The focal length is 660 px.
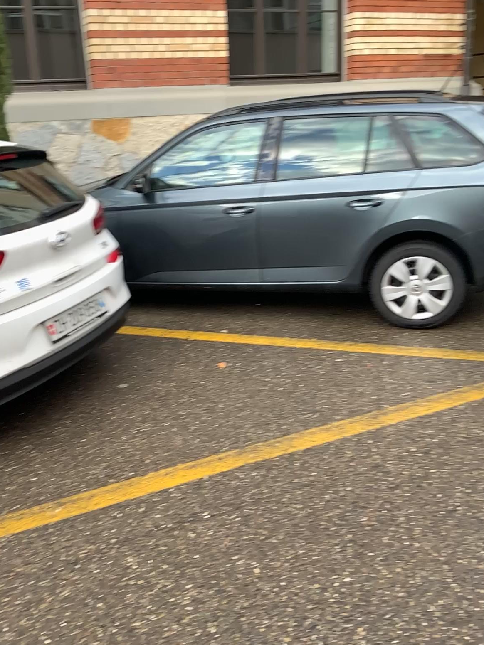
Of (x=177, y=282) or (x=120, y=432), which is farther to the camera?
(x=177, y=282)

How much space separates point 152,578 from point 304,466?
902 mm

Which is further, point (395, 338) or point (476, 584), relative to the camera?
point (395, 338)

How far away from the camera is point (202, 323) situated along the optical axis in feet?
15.4

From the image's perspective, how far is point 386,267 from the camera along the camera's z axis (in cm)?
436

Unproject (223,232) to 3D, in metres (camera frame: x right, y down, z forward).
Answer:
(-0.12, -0.62, 4.55)

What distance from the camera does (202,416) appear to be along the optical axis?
11.2 ft

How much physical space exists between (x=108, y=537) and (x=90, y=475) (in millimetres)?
478

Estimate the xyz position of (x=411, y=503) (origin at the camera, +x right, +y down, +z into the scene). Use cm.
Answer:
(66, 71, 260)

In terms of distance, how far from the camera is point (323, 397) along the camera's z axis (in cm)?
353

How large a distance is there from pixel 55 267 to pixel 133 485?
3.79 feet

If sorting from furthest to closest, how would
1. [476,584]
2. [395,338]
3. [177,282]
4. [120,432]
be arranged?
1. [177,282]
2. [395,338]
3. [120,432]
4. [476,584]

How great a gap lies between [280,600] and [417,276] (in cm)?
266

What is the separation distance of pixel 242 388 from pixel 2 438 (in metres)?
1.28

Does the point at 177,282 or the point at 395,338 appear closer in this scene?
the point at 395,338

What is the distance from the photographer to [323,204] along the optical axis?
440cm

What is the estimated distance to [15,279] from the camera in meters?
3.04

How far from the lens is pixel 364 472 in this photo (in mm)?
2832

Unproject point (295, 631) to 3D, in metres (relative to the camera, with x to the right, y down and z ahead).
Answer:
(0.16, 0.94, 2.03)

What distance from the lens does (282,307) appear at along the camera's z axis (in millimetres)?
4859

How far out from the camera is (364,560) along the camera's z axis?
2.31m

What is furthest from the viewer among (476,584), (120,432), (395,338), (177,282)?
(177,282)

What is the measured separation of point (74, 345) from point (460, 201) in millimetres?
2525
